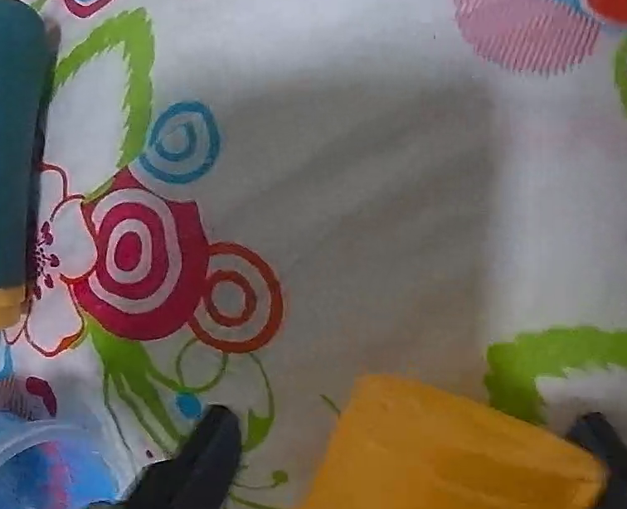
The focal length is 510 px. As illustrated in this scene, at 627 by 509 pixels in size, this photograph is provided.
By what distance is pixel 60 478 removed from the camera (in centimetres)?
16.3

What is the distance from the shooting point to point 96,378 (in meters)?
0.157

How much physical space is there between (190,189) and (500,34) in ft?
0.303

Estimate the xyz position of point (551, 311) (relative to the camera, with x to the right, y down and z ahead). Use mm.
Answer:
(55, 13, 109)

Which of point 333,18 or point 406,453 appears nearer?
point 406,453

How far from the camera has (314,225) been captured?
0.421 ft

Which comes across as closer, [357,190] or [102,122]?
[357,190]

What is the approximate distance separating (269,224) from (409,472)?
0.248 feet

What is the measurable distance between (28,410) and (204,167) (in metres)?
0.123

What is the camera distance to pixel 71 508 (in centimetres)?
16.2

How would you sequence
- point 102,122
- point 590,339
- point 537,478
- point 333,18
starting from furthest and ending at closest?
point 102,122
point 333,18
point 590,339
point 537,478

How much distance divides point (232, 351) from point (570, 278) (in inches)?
3.53

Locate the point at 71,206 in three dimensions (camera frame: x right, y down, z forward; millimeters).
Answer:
(-83, -16, 159)

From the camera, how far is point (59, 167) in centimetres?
16.1

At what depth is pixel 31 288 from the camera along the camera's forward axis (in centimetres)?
16.8

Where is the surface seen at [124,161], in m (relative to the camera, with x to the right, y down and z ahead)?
(-0.060, -0.029, 0.150)

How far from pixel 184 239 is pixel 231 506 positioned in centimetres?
8.0

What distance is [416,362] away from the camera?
0.393ft

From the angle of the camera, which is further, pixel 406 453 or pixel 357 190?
pixel 357 190

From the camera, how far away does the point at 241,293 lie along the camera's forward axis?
0.136m

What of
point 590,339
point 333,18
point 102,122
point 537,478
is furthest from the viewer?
point 102,122

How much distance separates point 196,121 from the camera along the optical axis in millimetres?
140
